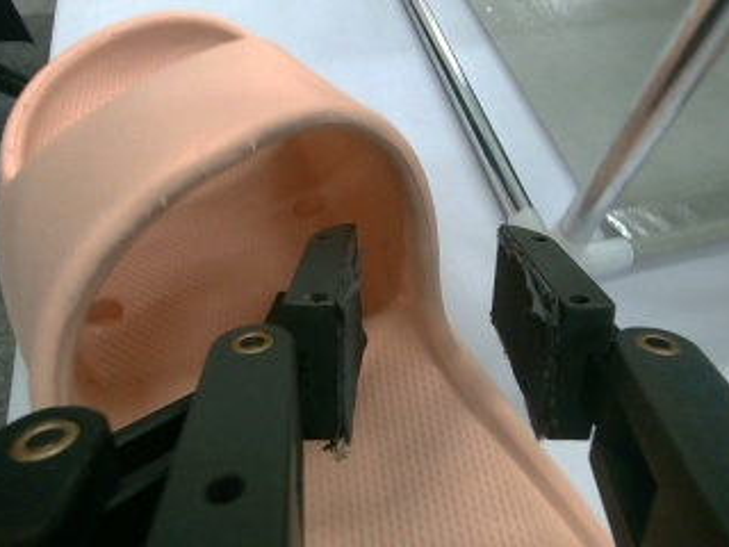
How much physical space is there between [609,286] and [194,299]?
0.444 ft

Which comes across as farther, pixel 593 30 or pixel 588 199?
pixel 593 30

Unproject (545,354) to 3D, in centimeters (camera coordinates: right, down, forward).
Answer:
(3.0, 1.4, 8.1)

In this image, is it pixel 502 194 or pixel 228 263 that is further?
pixel 502 194

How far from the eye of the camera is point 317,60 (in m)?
0.223

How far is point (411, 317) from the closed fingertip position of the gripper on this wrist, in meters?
0.024

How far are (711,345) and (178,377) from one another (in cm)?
16.5

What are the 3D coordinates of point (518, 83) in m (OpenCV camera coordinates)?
(0.069, -0.086, 0.218)

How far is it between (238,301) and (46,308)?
6.7cm

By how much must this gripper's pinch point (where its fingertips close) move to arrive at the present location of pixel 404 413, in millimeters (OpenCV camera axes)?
(-7, 33, 14)

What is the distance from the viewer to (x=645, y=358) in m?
0.066

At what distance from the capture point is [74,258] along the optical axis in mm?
91

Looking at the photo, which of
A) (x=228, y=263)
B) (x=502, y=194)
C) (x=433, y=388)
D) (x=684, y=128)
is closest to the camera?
(x=433, y=388)

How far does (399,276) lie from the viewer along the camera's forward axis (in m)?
0.132

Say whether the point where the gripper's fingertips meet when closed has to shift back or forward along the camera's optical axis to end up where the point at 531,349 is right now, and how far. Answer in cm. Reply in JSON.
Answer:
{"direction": "back", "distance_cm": 2.4}

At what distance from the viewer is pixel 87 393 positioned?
12.4cm

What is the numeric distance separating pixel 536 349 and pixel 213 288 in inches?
3.90

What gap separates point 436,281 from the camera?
0.406 feet

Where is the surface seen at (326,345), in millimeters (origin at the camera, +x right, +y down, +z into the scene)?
(-6, 11, 78)

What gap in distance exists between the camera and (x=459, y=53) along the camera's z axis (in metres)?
0.229

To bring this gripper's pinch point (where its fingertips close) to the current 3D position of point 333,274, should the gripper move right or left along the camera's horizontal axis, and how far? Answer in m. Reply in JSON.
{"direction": "left", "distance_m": 0.022}

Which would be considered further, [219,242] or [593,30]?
[593,30]

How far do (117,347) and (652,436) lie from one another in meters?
0.130

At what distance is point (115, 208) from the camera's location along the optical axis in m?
0.092

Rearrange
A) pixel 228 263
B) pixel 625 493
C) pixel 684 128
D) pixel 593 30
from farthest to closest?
pixel 593 30
pixel 684 128
pixel 228 263
pixel 625 493

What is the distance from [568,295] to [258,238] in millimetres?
104

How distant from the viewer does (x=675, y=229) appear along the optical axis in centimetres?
17.1
